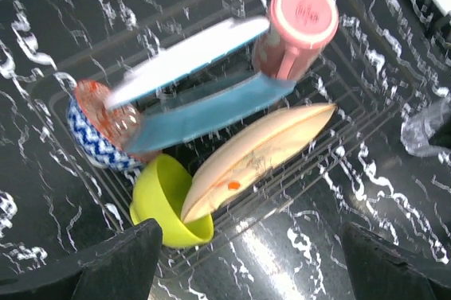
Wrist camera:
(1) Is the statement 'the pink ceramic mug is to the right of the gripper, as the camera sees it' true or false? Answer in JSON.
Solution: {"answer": "true"}
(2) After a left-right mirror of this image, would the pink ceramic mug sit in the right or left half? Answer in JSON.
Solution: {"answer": "left"}
